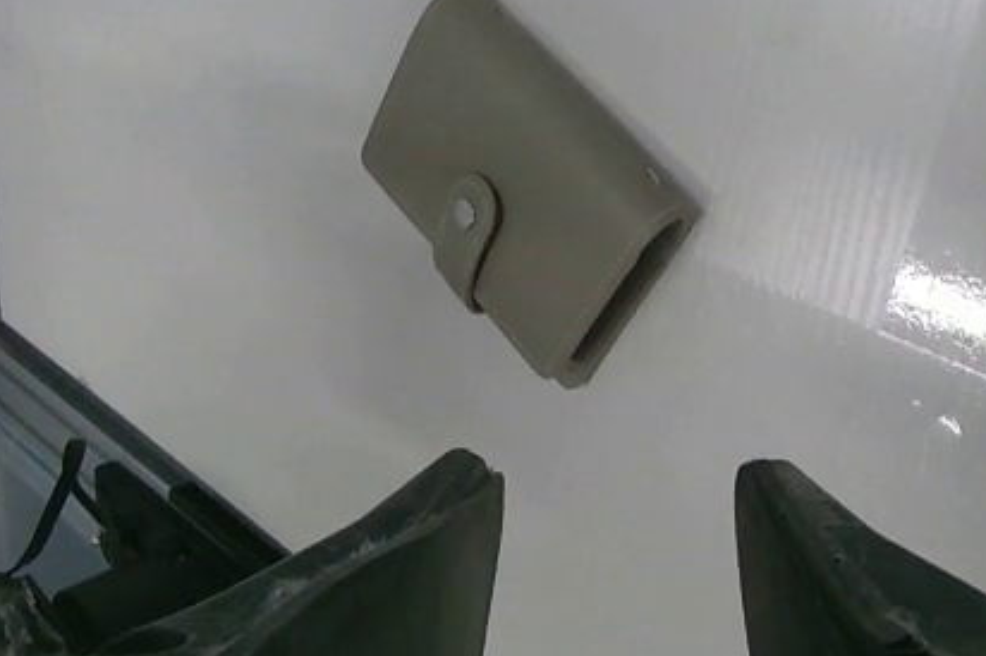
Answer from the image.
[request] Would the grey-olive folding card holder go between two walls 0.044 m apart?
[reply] No.
